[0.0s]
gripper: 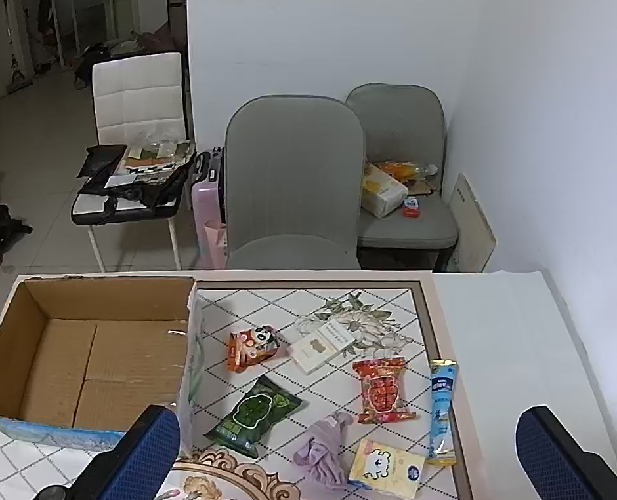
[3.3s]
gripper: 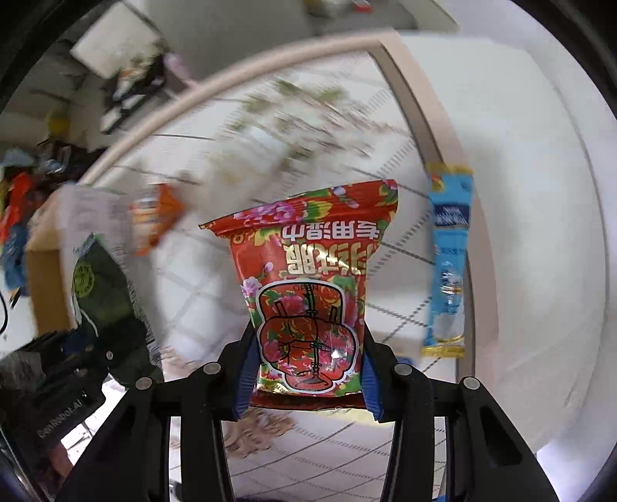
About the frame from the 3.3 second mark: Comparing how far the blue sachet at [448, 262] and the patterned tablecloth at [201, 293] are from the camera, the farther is the patterned tablecloth.
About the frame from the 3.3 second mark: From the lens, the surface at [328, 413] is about 195 mm away.
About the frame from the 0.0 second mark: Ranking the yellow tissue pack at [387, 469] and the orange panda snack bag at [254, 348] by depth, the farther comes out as the orange panda snack bag.
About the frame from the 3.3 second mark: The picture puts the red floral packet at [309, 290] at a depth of 92 mm.
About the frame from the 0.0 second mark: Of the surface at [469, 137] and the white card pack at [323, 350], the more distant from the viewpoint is the surface at [469, 137].
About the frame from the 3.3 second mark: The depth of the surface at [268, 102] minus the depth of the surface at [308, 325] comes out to 103 mm.
